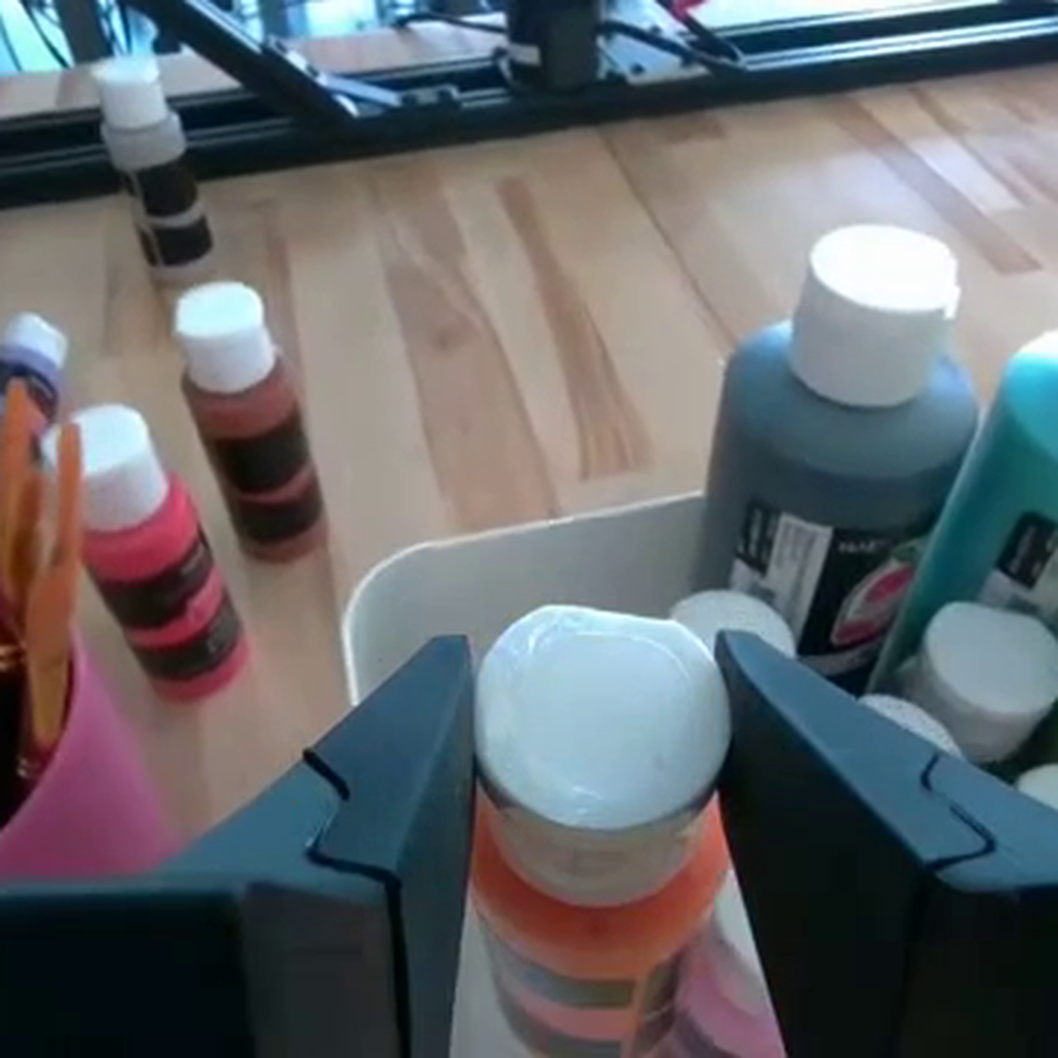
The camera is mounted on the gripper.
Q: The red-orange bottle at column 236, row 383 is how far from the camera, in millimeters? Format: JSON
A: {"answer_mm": 287}
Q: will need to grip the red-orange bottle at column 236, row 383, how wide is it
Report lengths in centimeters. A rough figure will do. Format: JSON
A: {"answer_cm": 3}
